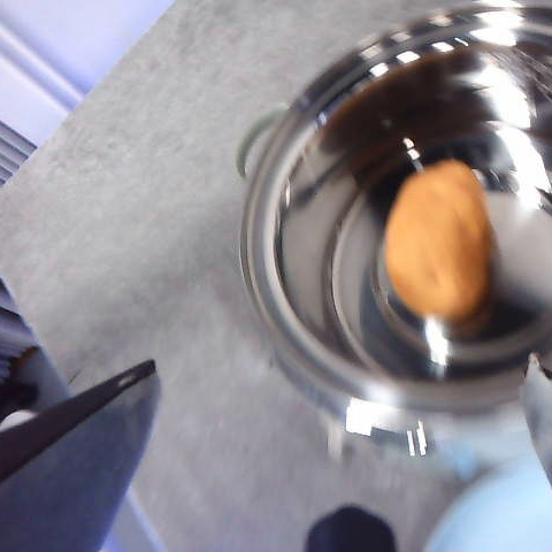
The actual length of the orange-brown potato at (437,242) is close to 92 millimetres.
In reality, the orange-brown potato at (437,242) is 59 millimetres wide.
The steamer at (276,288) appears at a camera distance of 293 millimetres.
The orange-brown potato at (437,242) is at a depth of 284 millimetres.
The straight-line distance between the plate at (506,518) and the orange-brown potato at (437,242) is 168 millimetres.
